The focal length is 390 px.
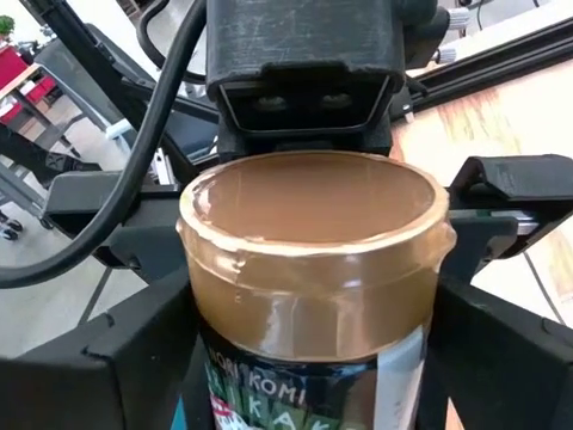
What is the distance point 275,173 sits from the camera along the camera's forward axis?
4.01 inches

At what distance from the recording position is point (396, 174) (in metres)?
0.095

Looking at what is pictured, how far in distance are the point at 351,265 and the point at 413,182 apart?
0.036 metres

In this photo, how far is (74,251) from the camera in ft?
0.367

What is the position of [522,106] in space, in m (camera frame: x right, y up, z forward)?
(0.308, 0.141, 0.511)

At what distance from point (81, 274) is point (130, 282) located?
1.609ft

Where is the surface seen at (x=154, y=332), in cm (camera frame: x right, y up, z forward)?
(-2.5, -2.2, 7.2)

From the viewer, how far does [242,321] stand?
7.2 centimetres

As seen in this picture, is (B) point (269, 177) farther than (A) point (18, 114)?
No

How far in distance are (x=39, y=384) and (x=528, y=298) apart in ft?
1.286

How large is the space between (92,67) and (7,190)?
2.885m

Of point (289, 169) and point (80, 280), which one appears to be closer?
point (289, 169)

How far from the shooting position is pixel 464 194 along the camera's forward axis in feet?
0.438

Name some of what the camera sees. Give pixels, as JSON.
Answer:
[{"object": "clear jar", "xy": [309, 287]}]

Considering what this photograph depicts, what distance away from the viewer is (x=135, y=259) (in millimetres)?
125

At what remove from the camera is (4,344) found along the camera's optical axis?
2.183 metres

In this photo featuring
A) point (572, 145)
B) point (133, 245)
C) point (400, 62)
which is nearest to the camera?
point (400, 62)

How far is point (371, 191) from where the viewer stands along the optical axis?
89 mm
